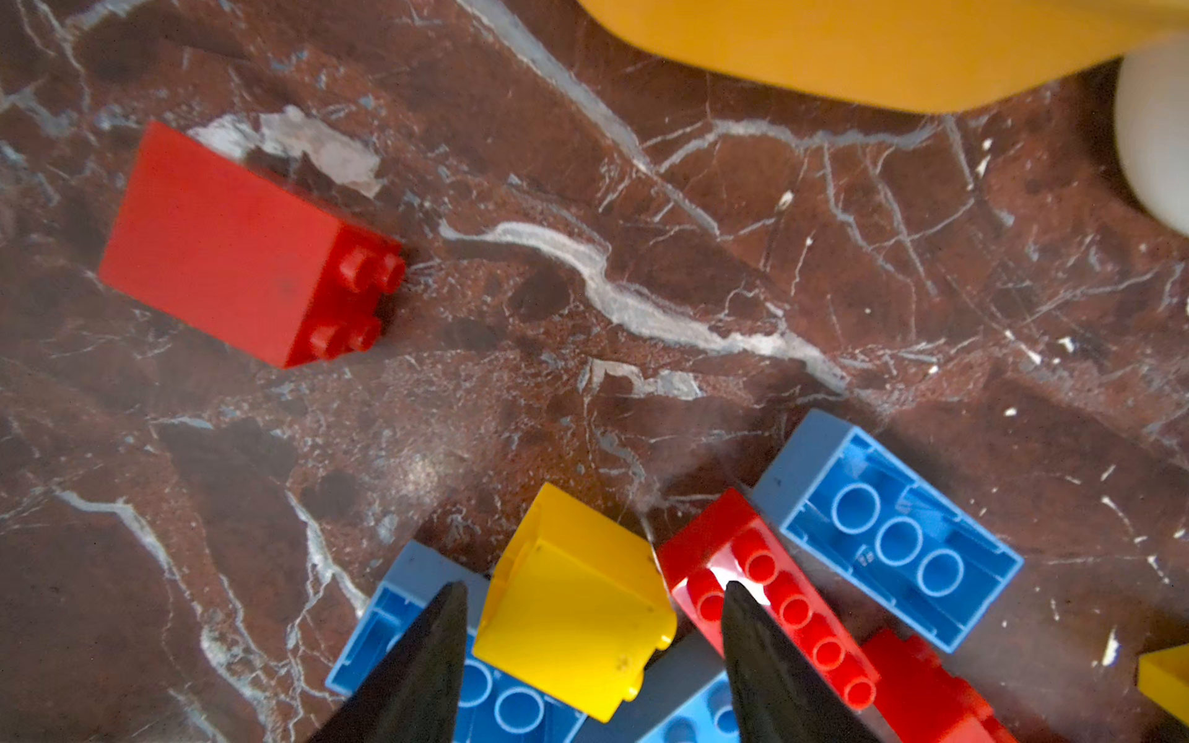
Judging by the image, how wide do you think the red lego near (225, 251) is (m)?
Approx. 0.032 m.

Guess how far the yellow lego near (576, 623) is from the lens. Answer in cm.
Approx. 9.6 cm.

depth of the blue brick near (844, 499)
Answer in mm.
Approx. 114 mm.

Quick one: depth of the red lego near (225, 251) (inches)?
Approx. 3.3 in.

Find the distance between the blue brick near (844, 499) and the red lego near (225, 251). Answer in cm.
Approx. 15.6 cm.

